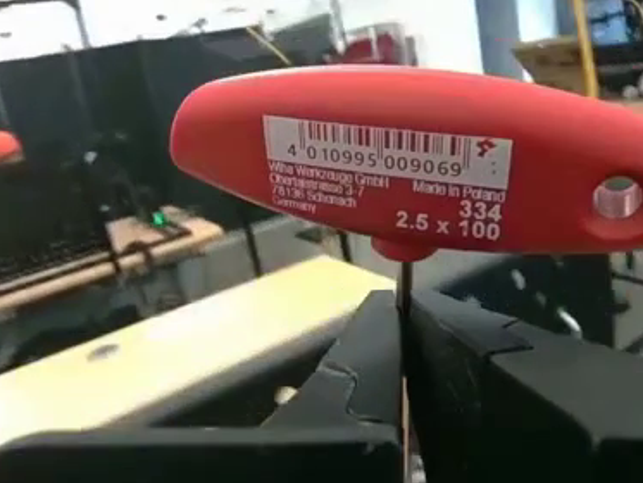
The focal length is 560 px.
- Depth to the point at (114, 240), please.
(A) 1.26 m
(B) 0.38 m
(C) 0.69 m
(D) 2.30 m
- (D) 2.30 m
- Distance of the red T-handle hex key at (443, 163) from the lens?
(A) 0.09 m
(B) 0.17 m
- (A) 0.09 m
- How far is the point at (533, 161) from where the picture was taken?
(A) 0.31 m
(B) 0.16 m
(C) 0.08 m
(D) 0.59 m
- (C) 0.08 m
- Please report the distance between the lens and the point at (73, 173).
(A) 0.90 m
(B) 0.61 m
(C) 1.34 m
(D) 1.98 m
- (D) 1.98 m
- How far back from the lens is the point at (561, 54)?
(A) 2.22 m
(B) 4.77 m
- (A) 2.22 m
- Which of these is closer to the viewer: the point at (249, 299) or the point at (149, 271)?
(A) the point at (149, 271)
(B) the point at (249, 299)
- (B) the point at (249, 299)
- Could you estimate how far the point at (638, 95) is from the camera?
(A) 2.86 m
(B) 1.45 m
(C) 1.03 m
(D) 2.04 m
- (D) 2.04 m
